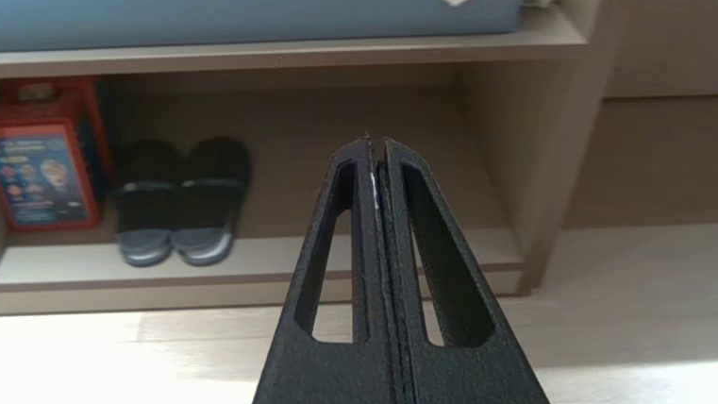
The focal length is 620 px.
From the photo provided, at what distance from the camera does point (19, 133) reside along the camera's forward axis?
32.17 inches

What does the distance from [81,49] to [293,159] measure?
0.478 metres

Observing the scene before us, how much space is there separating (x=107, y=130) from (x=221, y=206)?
0.255 m

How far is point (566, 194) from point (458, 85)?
466mm

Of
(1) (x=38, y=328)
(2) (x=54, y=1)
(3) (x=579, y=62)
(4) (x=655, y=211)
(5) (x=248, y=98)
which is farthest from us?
(5) (x=248, y=98)

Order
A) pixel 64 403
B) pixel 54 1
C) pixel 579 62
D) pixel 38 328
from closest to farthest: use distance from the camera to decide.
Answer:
pixel 54 1, pixel 579 62, pixel 64 403, pixel 38 328

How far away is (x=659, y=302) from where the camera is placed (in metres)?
0.966

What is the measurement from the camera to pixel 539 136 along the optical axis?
0.832 meters

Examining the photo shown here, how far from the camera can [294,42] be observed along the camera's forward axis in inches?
26.49

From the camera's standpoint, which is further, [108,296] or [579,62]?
[108,296]

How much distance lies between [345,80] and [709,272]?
2.365 ft

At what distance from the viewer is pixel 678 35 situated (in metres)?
1.278

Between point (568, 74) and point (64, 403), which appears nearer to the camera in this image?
point (568, 74)

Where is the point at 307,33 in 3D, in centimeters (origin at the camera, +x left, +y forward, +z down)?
(5.8, 66.9, -18.6)

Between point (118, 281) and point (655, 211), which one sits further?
point (655, 211)

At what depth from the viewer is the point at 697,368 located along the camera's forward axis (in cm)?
88.4

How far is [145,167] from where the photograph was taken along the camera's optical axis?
99.4 centimetres

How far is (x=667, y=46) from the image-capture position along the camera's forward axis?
4.240 feet

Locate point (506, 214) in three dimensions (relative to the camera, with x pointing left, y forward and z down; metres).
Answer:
(-0.231, 0.987, 0.018)

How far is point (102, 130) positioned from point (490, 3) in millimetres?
638

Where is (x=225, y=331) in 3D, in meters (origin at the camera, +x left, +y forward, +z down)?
(0.197, 0.900, 0.190)

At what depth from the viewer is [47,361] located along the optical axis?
850 millimetres

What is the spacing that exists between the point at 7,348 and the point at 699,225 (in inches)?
44.40
